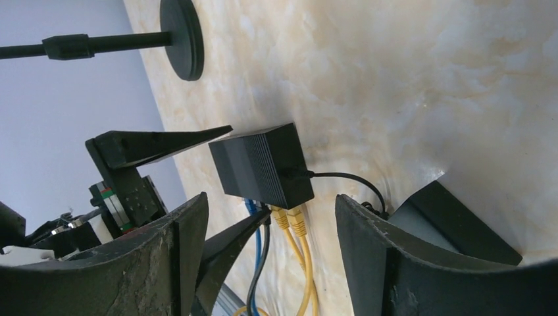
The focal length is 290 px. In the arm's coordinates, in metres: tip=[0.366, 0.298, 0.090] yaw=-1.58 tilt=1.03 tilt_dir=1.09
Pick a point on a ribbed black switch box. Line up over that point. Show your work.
Ribbed black switch box: at (254, 156)
Spot straight below the gripper: (364, 164)
Gap right in the picture ≈ -0.093 m
Gap up in the picture ≈ -0.024 m (as if seen from straight overhead; perspective puts the point's pixel above the landing spot)
Picture right, in the arm's axes = (cos(yaw), sin(yaw)) = (cos(-1.58), sin(-1.58)) = (-0.009, -1.000)
Picture up, in the arm's axes = (-sin(yaw), cos(yaw)) = (1.000, -0.009)
Move = gap right · picture right + gap up · picture up = -0.093 · (-0.009, -1.000) + (-0.024) · (1.000, -0.009) = (-0.023, 0.093) m
Goal = tip + move = (0.366, 0.298) + (-0.023, 0.093) = (0.343, 0.391) m
Length of the move = √((-0.023)² + 0.093²) = 0.096 m
Lined up to begin with (within 0.02 m)? 0.096 ≥ 0.02, so no
